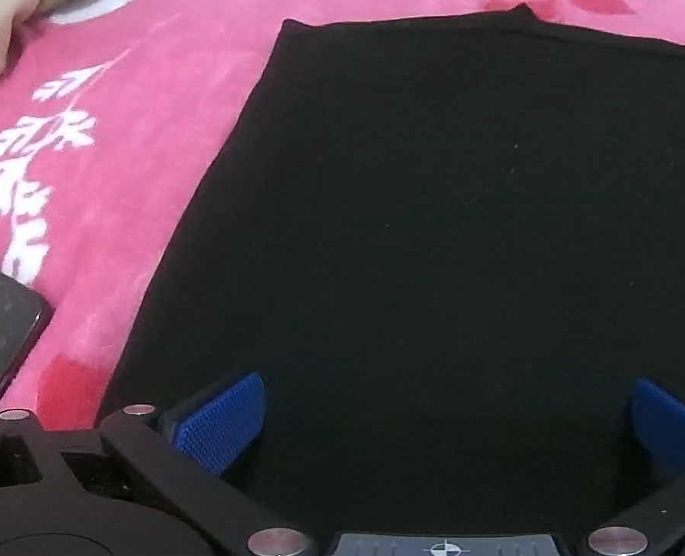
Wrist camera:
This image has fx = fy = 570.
Question: The black garment at 521,227 closer than the pink floral bedspread at 154,74?
Answer: yep

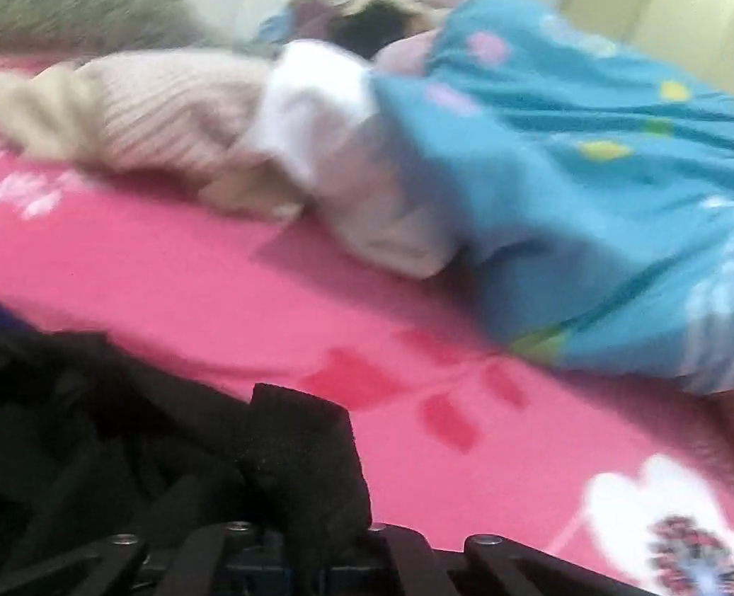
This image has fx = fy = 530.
Question: The grey-green pillow at 50,3 closer than the pink sheet at 241,314?
Answer: nope

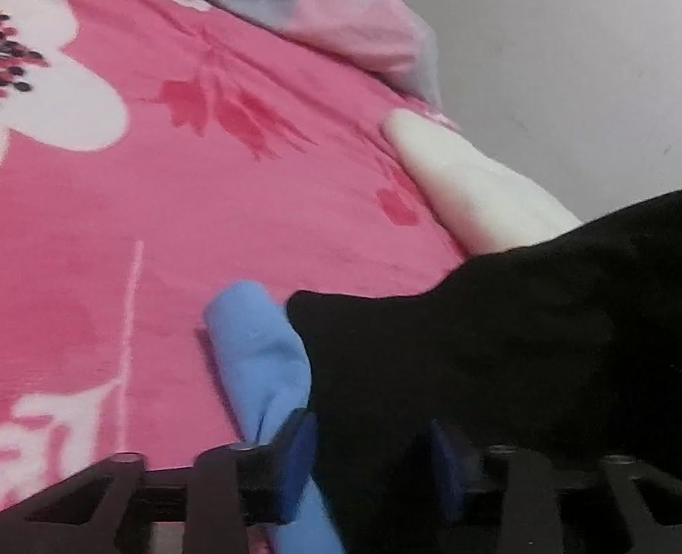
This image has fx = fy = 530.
Question: Point 615,186 closer than the white pillow at 476,190?
Answer: nope

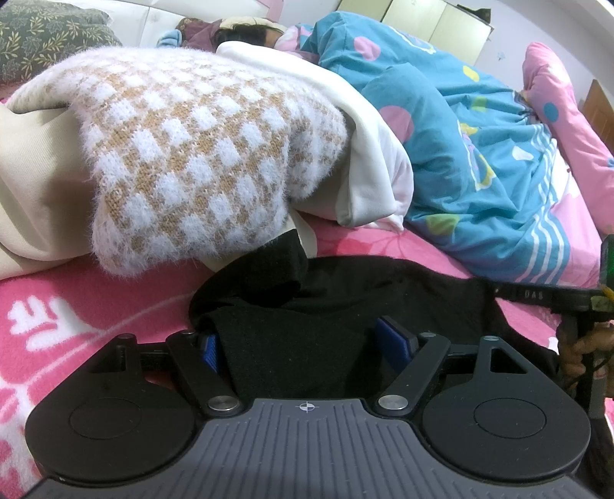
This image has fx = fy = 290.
Question: The blue patterned duvet at 480,173 closer than point 354,293?
Answer: nope

